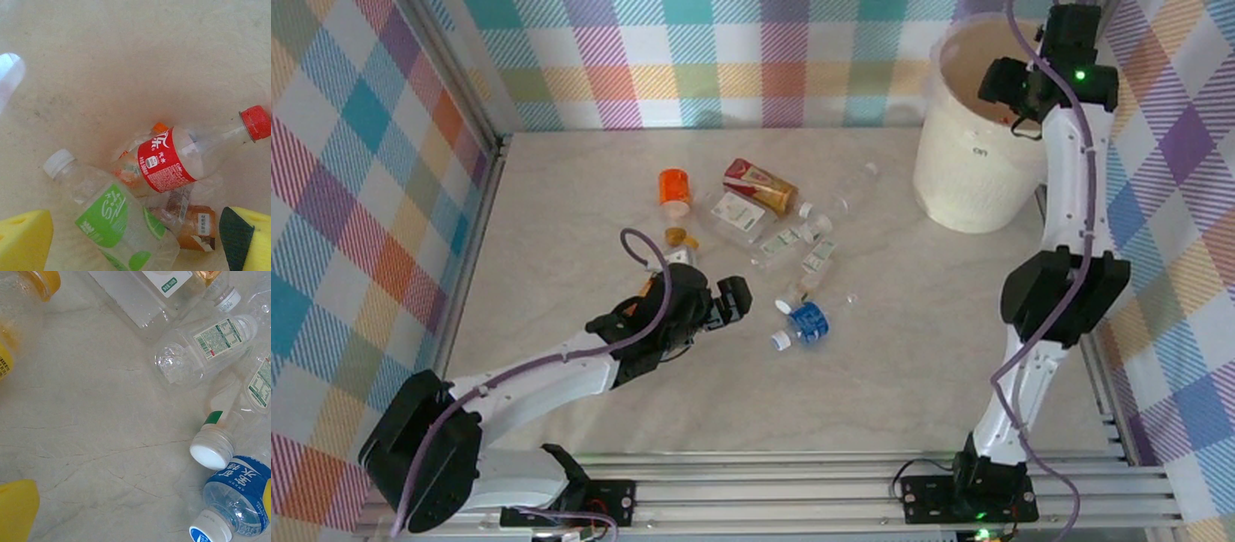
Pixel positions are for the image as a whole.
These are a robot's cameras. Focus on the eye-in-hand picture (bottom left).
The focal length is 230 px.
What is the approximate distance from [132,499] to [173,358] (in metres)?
0.137

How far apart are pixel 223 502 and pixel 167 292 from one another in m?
0.203

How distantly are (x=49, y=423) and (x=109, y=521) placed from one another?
9.5 centimetres

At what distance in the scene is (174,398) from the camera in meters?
0.252

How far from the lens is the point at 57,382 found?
200 mm

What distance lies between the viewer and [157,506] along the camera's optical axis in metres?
0.211

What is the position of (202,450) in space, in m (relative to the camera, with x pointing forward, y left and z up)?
(0.209, -0.063, -0.041)

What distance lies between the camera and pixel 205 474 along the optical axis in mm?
245

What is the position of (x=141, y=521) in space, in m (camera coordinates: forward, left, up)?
(0.201, -0.005, -0.103)

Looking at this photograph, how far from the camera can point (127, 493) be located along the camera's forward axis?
202 mm

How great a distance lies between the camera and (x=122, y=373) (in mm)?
231

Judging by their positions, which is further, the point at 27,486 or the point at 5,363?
the point at 5,363

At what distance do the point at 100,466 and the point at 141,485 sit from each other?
44mm

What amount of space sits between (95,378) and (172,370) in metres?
0.077

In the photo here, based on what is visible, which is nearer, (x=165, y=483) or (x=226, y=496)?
(x=226, y=496)

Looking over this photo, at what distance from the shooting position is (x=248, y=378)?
9.29 inches

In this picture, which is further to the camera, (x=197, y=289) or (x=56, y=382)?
(x=197, y=289)

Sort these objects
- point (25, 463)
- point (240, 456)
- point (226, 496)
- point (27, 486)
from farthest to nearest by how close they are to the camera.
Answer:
1. point (240, 456)
2. point (226, 496)
3. point (25, 463)
4. point (27, 486)

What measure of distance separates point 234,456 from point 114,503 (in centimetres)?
12.7

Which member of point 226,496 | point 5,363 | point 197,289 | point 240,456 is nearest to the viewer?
point 5,363

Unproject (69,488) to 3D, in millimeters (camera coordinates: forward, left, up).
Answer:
(183, 53, -65)

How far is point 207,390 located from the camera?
0.913ft

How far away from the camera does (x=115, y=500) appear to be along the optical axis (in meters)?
0.196
